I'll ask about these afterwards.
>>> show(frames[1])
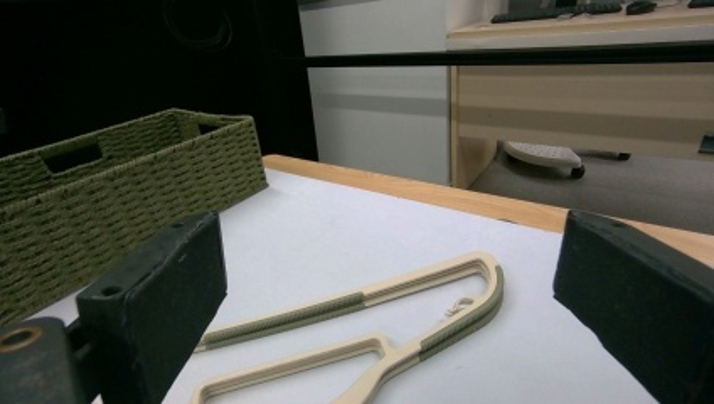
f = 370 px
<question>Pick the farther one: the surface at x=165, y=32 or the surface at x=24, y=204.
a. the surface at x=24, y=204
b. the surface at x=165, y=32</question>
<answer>b</answer>
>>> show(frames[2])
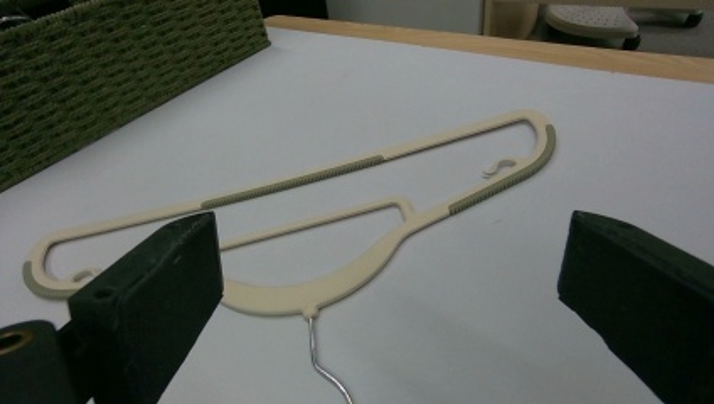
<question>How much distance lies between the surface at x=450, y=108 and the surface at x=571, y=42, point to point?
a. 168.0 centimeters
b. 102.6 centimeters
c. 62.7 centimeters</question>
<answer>a</answer>
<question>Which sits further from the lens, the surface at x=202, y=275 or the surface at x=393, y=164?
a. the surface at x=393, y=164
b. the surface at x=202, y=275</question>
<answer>a</answer>
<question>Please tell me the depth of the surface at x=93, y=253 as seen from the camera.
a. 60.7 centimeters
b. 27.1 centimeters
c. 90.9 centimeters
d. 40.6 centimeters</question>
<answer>b</answer>
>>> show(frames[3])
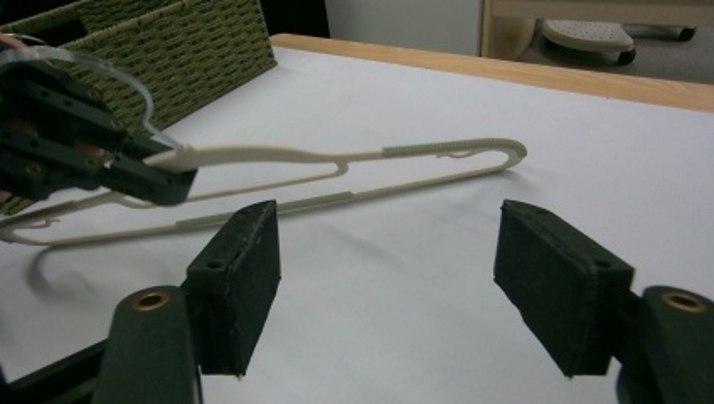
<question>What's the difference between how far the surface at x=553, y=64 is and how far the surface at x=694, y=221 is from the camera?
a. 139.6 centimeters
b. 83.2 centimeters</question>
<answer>a</answer>
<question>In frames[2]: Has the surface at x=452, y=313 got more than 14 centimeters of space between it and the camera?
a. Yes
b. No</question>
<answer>a</answer>
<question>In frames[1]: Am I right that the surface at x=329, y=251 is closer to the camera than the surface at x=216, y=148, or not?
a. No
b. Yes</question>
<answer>b</answer>
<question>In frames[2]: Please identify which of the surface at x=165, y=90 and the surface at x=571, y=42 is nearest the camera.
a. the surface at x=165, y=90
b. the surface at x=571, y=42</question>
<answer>a</answer>
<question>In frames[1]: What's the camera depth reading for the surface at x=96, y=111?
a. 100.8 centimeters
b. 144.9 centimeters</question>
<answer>a</answer>
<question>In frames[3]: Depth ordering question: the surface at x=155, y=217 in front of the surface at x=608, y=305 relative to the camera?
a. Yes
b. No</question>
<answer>b</answer>
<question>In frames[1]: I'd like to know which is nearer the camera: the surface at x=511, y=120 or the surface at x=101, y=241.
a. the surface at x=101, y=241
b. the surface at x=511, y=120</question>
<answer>a</answer>
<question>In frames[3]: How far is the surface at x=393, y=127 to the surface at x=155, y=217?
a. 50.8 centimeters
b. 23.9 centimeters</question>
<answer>b</answer>
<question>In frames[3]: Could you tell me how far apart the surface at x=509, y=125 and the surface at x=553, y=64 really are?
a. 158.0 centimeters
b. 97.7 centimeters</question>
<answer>a</answer>
